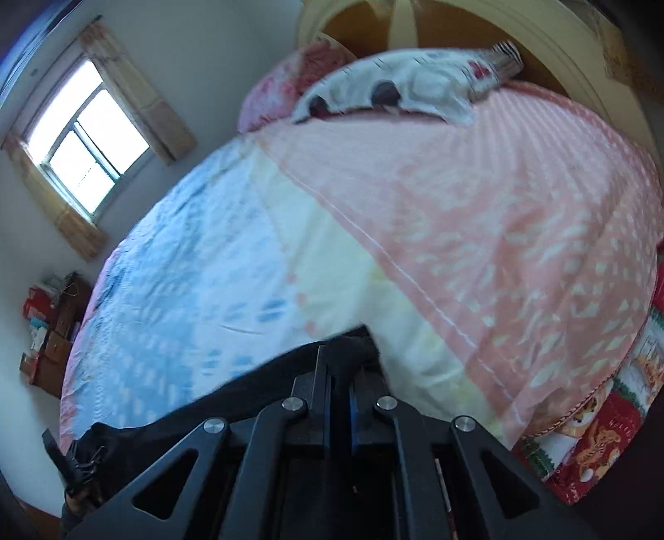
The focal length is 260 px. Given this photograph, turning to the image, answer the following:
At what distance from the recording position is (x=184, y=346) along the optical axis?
11.39 inches

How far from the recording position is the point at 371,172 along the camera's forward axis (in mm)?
302

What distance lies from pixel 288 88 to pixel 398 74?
61.2 cm

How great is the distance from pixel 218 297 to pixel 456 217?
0.937ft

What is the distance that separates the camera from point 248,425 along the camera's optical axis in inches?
3.00

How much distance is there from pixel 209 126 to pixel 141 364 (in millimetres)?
2113

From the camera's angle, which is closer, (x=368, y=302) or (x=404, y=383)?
(x=404, y=383)

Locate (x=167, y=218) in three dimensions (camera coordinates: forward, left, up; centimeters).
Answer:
(79.3, 63.5, 25.7)

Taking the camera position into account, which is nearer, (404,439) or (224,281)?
(404,439)

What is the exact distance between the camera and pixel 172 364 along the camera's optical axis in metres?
0.285

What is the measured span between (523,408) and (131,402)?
1.653 feet

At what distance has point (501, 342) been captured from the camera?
10.3 centimetres

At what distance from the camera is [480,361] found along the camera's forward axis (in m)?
0.103

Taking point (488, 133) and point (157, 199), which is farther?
point (157, 199)

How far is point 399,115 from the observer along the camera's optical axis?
1.330ft

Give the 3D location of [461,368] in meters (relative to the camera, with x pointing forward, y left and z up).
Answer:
(0.106, -0.061, -0.039)

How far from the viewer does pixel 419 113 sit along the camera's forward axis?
372 mm

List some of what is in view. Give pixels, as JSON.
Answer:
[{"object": "pants", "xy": [249, 398]}]
